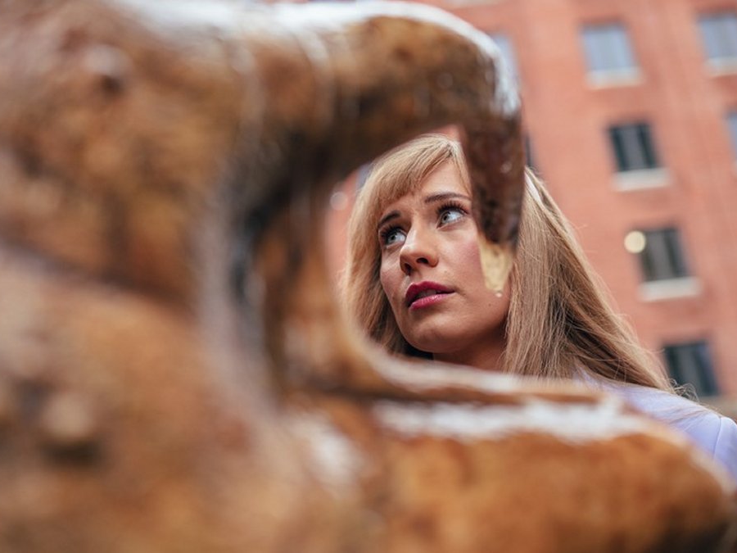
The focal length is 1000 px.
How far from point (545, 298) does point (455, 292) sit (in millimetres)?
267

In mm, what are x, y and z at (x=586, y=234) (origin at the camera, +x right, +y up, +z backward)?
(4287, 821, -19776)

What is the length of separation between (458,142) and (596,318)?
23.1 inches

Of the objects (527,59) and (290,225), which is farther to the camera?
(527,59)

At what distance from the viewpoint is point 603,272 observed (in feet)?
65.6

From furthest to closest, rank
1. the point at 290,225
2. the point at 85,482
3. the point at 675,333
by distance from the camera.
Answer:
the point at 675,333, the point at 290,225, the point at 85,482

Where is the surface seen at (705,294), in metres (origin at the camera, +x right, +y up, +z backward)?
(6.66, -0.36, -19.93)

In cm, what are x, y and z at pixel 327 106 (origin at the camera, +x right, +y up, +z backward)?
(-3, 13, -79)

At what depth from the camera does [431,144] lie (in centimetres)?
253

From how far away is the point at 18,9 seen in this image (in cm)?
75

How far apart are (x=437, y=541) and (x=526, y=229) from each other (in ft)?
6.10

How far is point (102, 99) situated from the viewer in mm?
726

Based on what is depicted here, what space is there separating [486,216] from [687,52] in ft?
70.8

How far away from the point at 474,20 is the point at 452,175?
63.1 ft

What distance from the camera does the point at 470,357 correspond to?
256cm

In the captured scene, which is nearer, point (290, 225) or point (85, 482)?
point (85, 482)

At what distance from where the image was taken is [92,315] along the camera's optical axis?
69 cm

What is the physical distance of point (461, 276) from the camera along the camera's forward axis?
2.35m

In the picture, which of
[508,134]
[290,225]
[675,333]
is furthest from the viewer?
[675,333]

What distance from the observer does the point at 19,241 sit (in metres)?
0.71

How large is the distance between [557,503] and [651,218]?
802 inches

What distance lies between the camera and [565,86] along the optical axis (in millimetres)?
20834

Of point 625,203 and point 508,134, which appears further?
point 625,203
